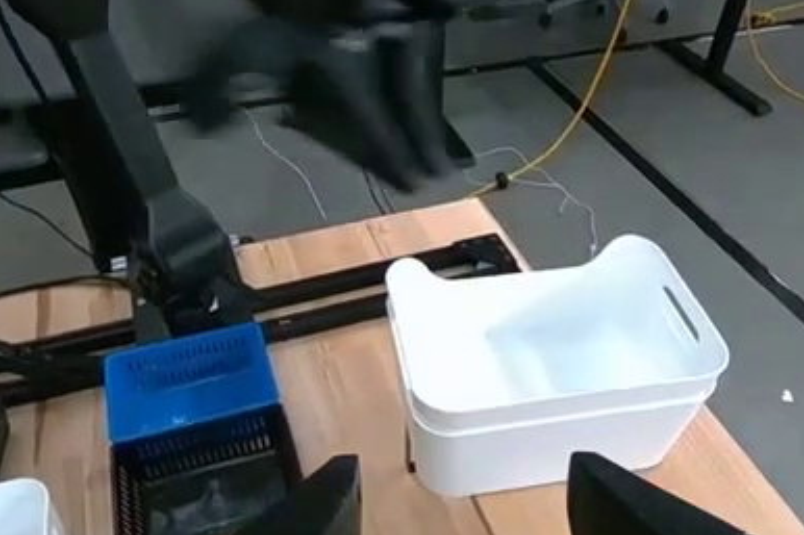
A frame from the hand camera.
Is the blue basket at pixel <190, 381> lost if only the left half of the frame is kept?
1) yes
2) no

2

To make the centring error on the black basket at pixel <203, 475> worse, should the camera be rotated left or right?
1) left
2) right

2

